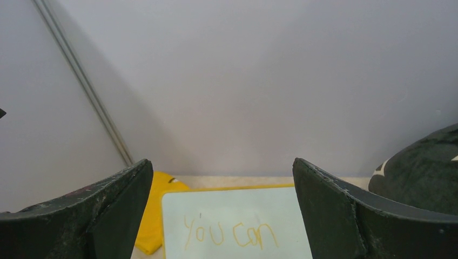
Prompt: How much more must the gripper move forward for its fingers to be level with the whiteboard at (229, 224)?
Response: Along the gripper's pointing direction, the whiteboard at (229, 224) lies ahead of the fingertips by 3.2 inches.

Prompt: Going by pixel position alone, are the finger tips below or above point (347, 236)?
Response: In the photo, the finger tips are above point (347, 236).

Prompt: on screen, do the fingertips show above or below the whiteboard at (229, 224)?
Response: In the photo, the fingertips are above the whiteboard at (229, 224).

